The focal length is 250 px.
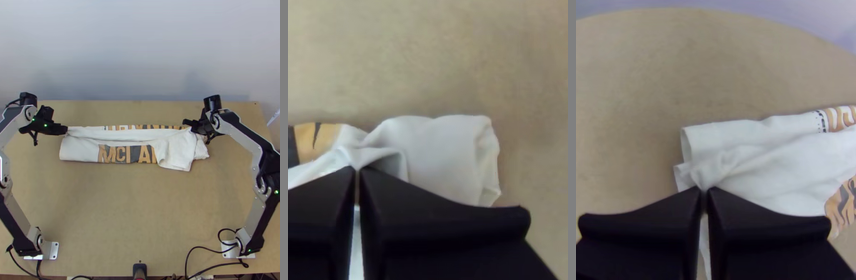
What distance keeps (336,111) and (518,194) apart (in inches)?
4.83

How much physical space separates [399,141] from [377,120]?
0.098 feet

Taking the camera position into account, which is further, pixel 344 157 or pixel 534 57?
pixel 534 57

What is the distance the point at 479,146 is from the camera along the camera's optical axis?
12.7cm

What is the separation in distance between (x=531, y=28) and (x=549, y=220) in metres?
0.123

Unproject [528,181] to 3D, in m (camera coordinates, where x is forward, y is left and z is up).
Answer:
(0.139, -0.063, -0.026)

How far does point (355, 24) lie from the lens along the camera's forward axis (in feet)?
0.478

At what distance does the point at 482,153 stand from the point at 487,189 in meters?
0.020

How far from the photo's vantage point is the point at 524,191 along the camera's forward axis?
5.47 inches

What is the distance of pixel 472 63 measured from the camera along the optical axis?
14.4 centimetres

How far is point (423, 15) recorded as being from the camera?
14.6cm

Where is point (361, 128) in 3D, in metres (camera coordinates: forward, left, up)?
(0.142, 0.039, 0.007)

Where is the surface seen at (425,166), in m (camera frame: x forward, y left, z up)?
(0.121, 0.001, -0.013)

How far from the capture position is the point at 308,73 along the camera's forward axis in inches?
5.66

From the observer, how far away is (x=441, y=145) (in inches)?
4.82

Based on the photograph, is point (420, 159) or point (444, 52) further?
point (444, 52)

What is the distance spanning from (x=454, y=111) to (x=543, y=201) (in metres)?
0.081

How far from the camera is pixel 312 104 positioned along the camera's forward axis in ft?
0.467

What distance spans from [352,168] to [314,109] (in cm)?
6.9

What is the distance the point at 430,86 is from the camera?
0.143 meters
